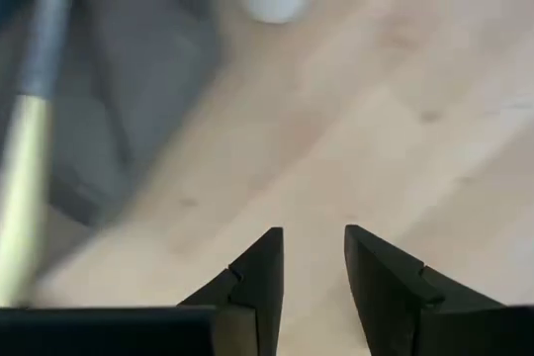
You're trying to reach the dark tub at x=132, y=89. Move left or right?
Left for the dark tub at x=132, y=89.
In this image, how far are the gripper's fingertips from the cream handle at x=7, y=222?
The cream handle at x=7, y=222 is 9.6 in away.
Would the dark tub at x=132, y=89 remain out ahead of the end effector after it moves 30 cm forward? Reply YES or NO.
NO
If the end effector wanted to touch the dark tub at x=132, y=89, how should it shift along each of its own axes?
Measured from the fingertips in the gripper's frame, the dark tub at x=132, y=89 lies 4.4 in left, 1.6 in up and 5.1 in forward.
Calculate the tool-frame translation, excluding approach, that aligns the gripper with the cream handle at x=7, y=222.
The gripper should go 8.3 in left and 2.1 in down.
